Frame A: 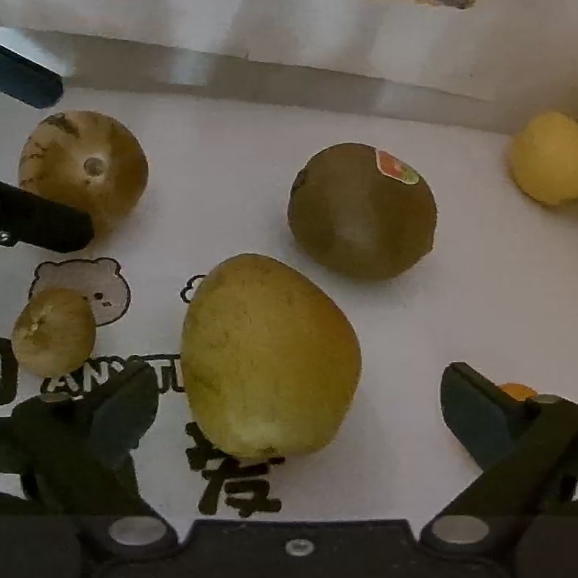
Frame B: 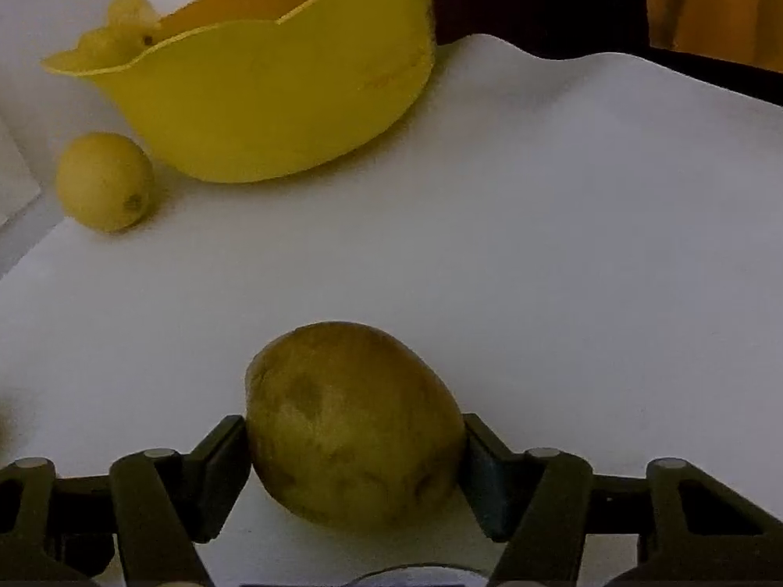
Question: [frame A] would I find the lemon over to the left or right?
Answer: right

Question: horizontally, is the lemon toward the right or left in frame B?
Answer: left

